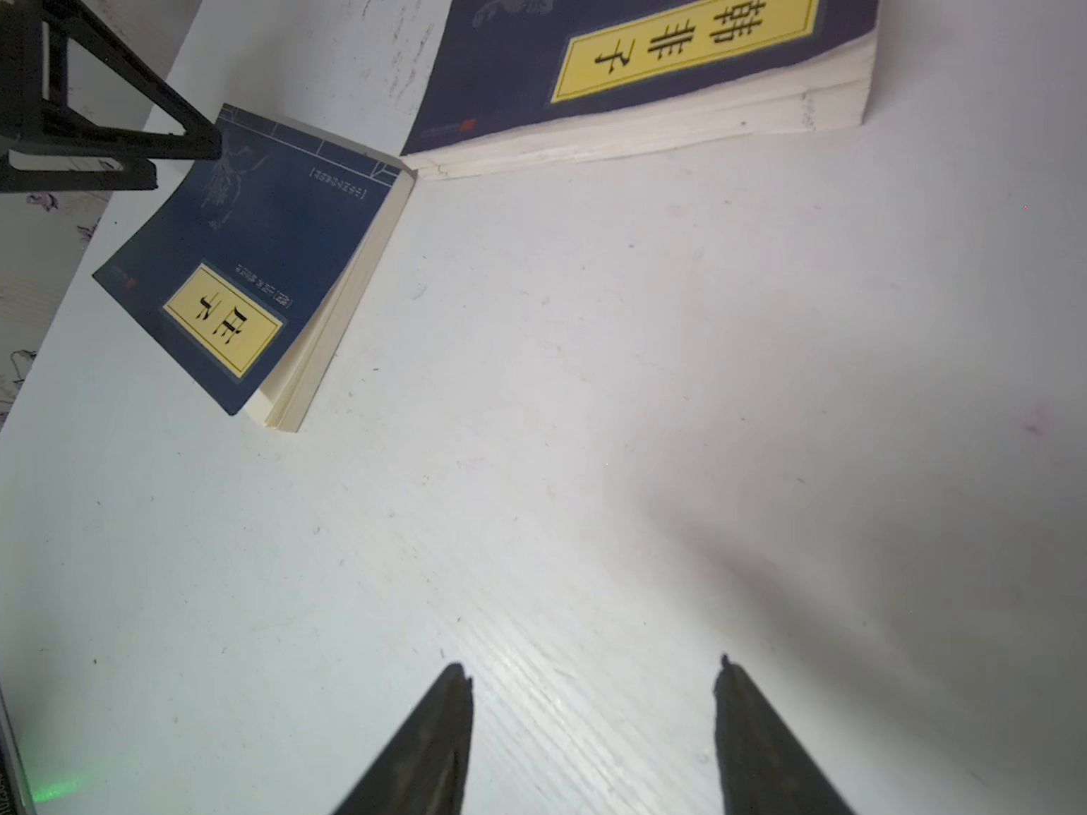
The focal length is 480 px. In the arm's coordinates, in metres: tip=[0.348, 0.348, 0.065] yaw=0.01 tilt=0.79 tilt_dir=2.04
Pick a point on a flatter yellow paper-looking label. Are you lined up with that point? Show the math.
Flatter yellow paper-looking label: at (699, 33)
Spot straight below the gripper: (653, 641)
Error right in the picture: about 0.024 m
Error up in the picture: about 0.186 m
Picture right, in the arm's axes = (cos(yaw), sin(yaw)) = (cos(0.01), sin(0.01)) = (1.000, 0.010)
Picture up, in the arm's axes = (-sin(yaw), cos(yaw)) = (-0.010, 1.000)
Move = error right * picture right + error up * picture up = 0.024 * (1.000, 0.010) + 0.186 * (-0.010, 1.000) = (0.022, 0.186) m
New position = tip + move = (0.348, 0.348) + (0.022, 0.186) = (0.370, 0.534) m
Length of the move = sqrt(0.022^2 + 0.186^2) = 0.187 m
Lined up (within 0.02 m)? 0.187 >= 0.02, so no
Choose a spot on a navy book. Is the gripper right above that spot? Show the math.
Navy book: at (534, 60)
Spot straight below the gripper: (653, 641)
Error right in the picture: about -0.044 m
Error up in the picture: about 0.209 m
Picture right, in the arm's axes = (cos(yaw), sin(yaw)) = (cos(0.01), sin(0.01)) = (1.000, 0.010)
Picture up, in the arm's axes = (-sin(yaw), cos(yaw)) = (-0.010, 1.000)
Move = error right * picture right + error up * picture up = -0.044 * (1.000, 0.010) + 0.209 * (-0.010, 1.000) = (-0.046, 0.209) m
New position = tip + move = (0.348, 0.348) + (-0.046, 0.209) = (0.302, 0.557) m
Length of the move = sqrt((-0.046)^2 + 0.209^2) = 0.214 m
Lined up (within 0.02 m)? 0.214 >= 0.02, so no
